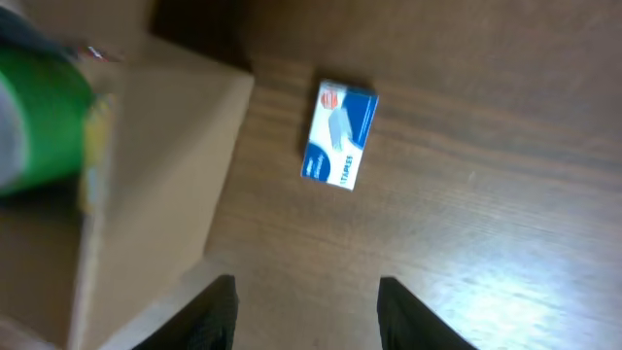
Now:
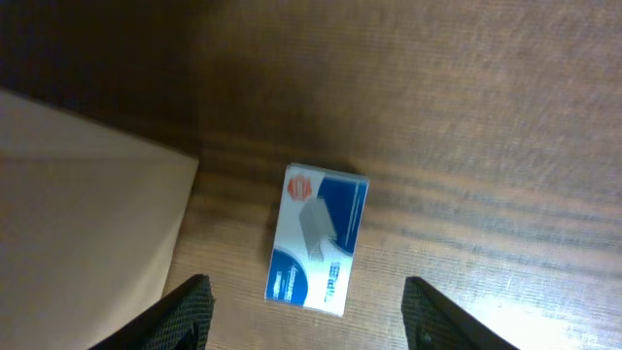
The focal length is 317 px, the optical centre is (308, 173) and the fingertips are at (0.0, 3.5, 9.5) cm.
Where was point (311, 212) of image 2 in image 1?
[336, 118]
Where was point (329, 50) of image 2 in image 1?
out of view
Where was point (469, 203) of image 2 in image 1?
[452, 120]
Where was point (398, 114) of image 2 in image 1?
[406, 49]
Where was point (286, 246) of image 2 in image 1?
[317, 140]
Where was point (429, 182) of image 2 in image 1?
[424, 101]
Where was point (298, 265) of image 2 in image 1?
[325, 154]
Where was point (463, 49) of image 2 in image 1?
out of view
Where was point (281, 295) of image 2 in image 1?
[312, 174]
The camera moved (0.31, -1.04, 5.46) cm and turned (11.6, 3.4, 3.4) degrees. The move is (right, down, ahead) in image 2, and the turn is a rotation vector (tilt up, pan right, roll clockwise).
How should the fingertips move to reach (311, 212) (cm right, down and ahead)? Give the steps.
Same point in image 1: (336, 118)
Lens distortion: small
Without the rotation = (336, 118) rotated by (-11.6, -3.4, -3.4) degrees = (315, 182)
Disparity in y = 182 - 212 = -30 px
Pixels from centre = 182 - 173 = 9 px
Depth = (focal length × move down - pixels from centre × move ahead) / disparity = (317 × (-1.04) - 9 × 5.46) / (-30) = (-329.68 - 49.14) / (-30) = -378.82 / (-30) = 12.6 cm
Right of the camera = (x - centre x) × depth / focal length = (311 - 308) × 12.6 / 317 = 0.1 cm
Down from the camera = (y - centre y) × depth / focal length = (212 - 173) × 12.6 / 317 = 1.6 cm
Offset = (right, down, depth) - fingertips = (0.1, 1.6, 12.6) - (0.0, 3.5, 9.5) = (0.1, -1.9, 3.1) cm
Between the fingers? no
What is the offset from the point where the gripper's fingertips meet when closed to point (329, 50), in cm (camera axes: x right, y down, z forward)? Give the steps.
Same point in image 1: out of view, so can't triangulate
Depth by eye ≈ 12.9 cm
Right of the camera = (x - centre x) × depth / focal length = (329 - 308) × 12.9 / 317 = 0.9 cm
Down from the camera = (y - centre y) × depth / focal length = (50 - 173) × 12.9 / 317 = -5.0 cm
Offset = (right, down, depth) - fingertips = (0.9, -5.0, 12.9) - (0.0, 3.5, 9.5) = (0.9, -8.5, 3.4) cm
Between the fingers? no
